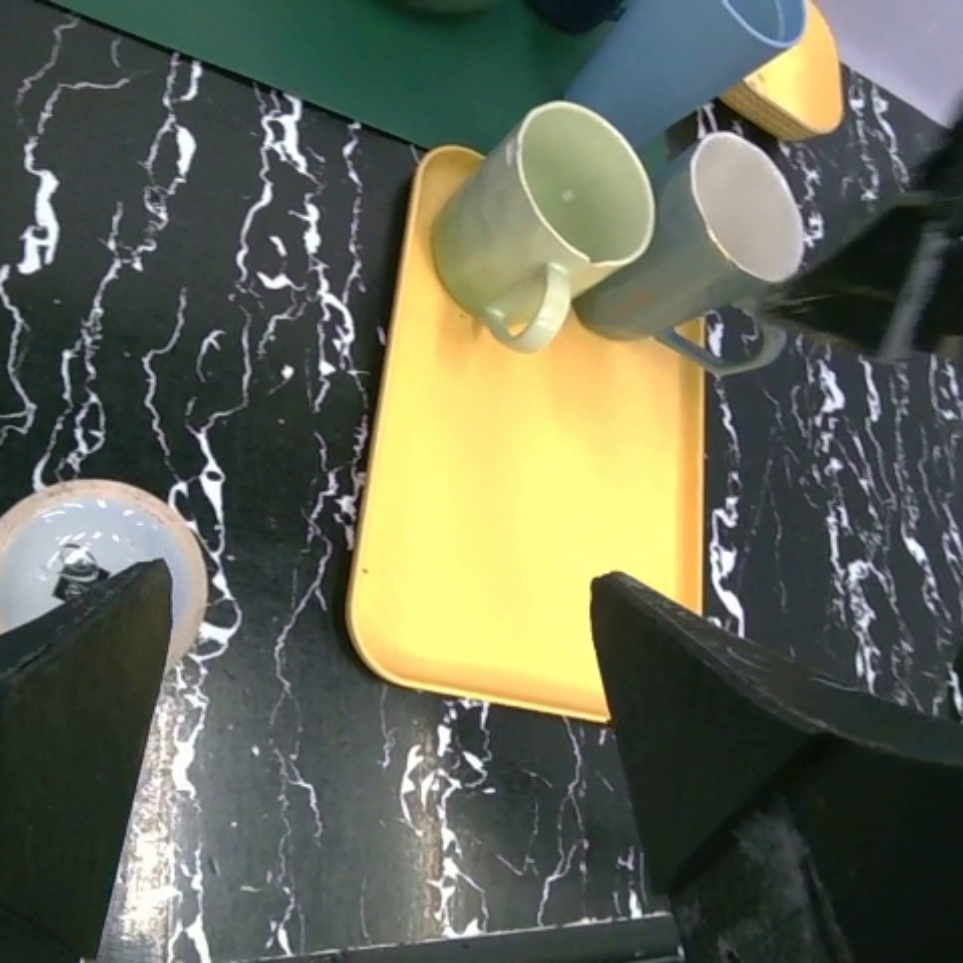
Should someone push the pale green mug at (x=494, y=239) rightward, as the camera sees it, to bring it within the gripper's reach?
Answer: no
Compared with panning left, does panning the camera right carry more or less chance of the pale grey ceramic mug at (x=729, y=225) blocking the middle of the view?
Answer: more
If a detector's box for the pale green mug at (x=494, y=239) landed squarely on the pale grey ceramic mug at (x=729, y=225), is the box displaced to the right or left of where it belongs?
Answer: right
